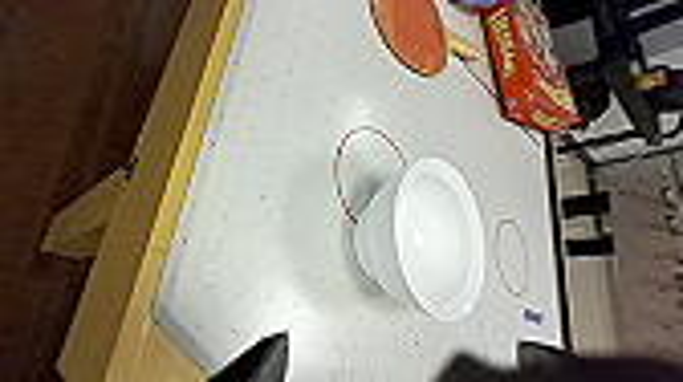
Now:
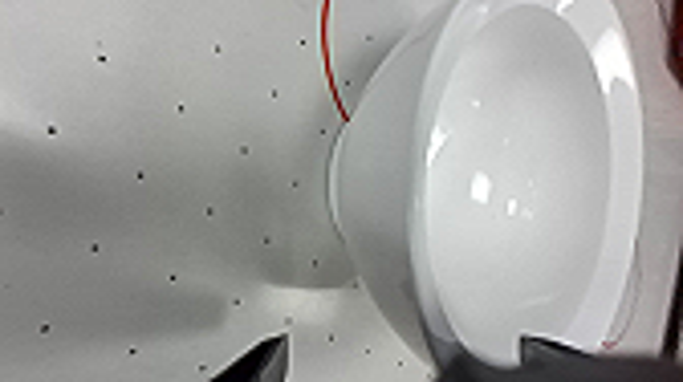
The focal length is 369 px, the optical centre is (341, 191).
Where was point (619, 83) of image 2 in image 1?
[458, 180]
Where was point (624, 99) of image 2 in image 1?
[462, 185]
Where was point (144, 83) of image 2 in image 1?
[292, 235]
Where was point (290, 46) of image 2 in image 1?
[330, 200]
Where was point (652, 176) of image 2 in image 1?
[514, 185]
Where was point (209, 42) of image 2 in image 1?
[306, 211]
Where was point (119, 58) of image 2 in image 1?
[284, 229]
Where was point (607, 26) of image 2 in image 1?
[446, 164]
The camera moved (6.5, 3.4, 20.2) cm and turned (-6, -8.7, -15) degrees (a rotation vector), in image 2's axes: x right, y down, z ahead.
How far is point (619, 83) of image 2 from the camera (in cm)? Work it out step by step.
Match in image 1: (458, 180)
Lens distortion: small
With the camera's turn undone = (458, 180) rotated by (6, 8.7, 15) degrees = (527, 180)
Shift in y = 180 - 83 = 97 px
Pixels from centre = 180 - 191 = -11 px
Depth = (focal length * move down - pixels from centre * move ahead) / shift = (369 * 3.4 - (-11) * 20.2) / 97 = (1254.6 - (-222.2)) / 97 = 1476.8 / 97 = 15.2 cm
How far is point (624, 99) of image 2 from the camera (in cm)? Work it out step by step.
Match in image 1: (462, 185)
Lens distortion: small
With the camera's turn undone = (462, 185) rotated by (6, 8.7, 15) degrees = (530, 186)
Shift in x = 530 - 624 = -94 px
Pixels from centre = 530 - 341 = 189 px
Depth = (focal length * move right - pixels from centre * move ahead) / shift = (369 * 6.5 - 189 * 20.2) / (-94) = (2398.5 - 3817.8) / (-94) = -1419.3 / (-94) = 15.1 cm
